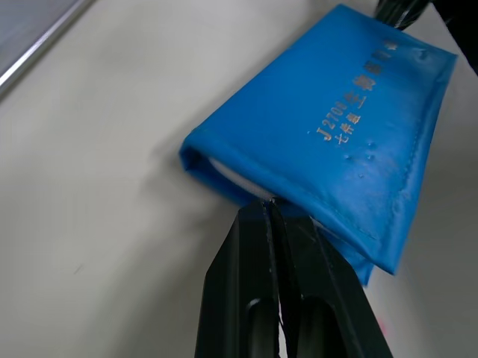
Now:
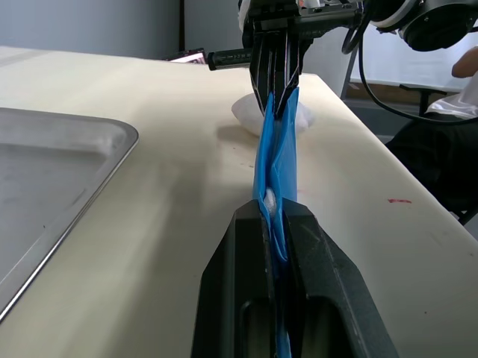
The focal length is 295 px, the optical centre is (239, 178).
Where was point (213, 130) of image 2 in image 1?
out of view
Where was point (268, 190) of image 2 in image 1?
on the gripper
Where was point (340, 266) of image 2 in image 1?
on the gripper
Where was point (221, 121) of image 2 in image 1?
out of view
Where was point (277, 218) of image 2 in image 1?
on the gripper
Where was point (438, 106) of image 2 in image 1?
out of view
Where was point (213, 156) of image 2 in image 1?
out of view
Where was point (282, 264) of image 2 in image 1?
on the gripper
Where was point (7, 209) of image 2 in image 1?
out of view
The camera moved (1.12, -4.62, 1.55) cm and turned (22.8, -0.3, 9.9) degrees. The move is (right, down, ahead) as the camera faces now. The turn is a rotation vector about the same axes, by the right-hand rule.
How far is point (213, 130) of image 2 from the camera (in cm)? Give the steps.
Same point in image 1: out of view, so can't triangulate
Depth ≈ 33.6 cm
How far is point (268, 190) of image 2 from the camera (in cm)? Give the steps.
Same point in image 1: it moves with the camera, so can't triangulate
Depth ≈ 9.2 cm
